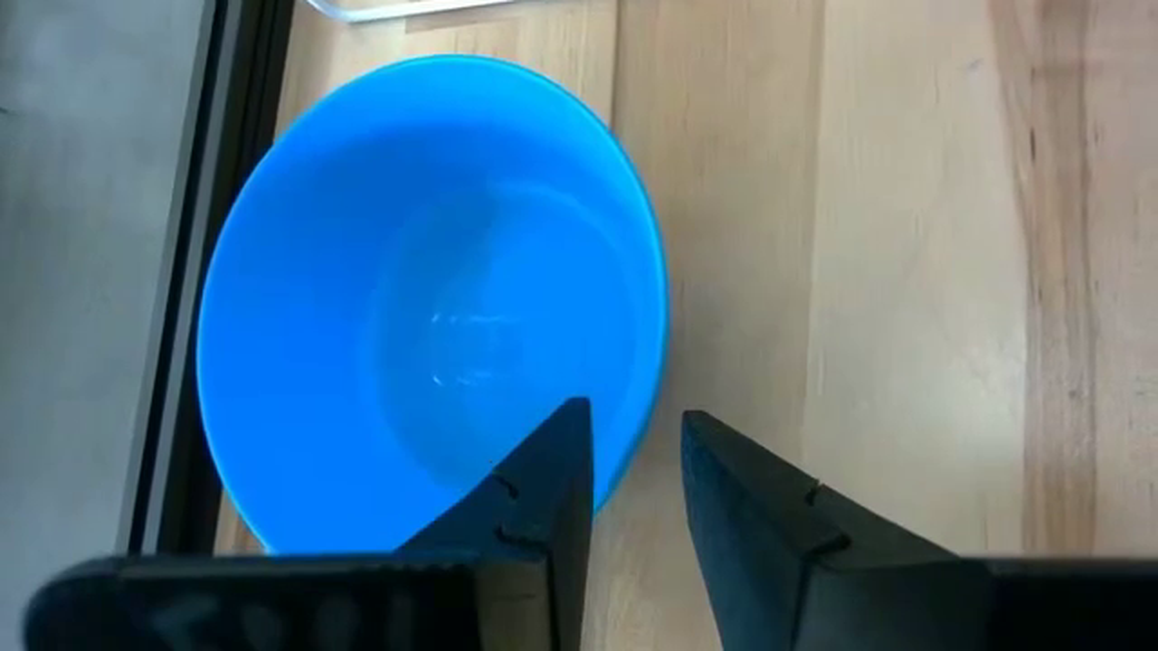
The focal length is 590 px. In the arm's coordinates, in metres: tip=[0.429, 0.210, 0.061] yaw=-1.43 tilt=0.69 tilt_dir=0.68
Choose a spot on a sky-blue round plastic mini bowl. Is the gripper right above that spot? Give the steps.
Sky-blue round plastic mini bowl: pixel (436, 286)
Going straight down, the gripper lands at: (638, 433)
Gap right in the picture ≈ -0.073 m
Gap up in the picture ≈ 0.047 m
Picture right, in the arm's axes = (cos(yaw), sin(yaw)) = (cos(-1.43), sin(-1.43)) = (0.140, -0.990)
Picture up, in the arm's axes = (-sin(yaw), cos(yaw)) = (0.990, 0.140)
Move = gap right * picture right + gap up * picture up = -0.073 * (0.140, -0.990) + 0.047 * (0.990, 0.140) = (0.036, 0.079) m
Target = tip + move = (0.429, 0.210) + (0.036, 0.079) = (0.465, 0.289) m
Length of the move = sqrt(0.036^2 + 0.079^2) = 0.087 m
Lined up (within 0.02 m)? 0.087 >= 0.02, so no
